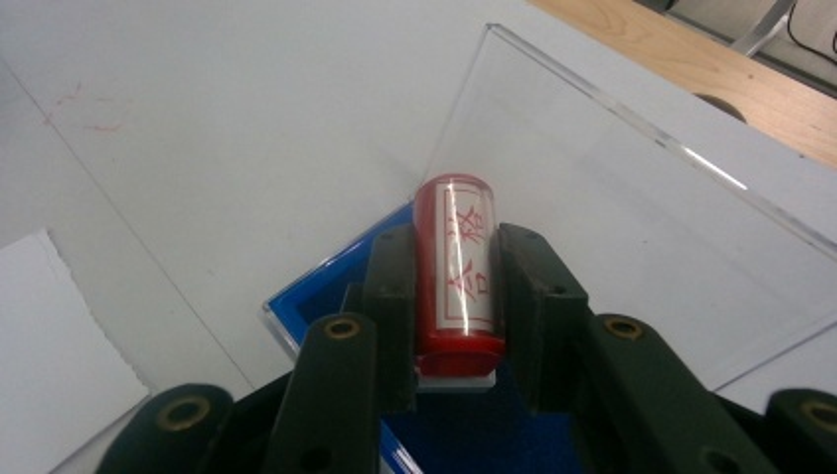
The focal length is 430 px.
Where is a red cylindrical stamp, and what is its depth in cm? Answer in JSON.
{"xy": [460, 346], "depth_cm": 8.4}
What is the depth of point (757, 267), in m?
0.208
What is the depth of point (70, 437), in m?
0.162
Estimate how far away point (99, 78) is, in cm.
26.4
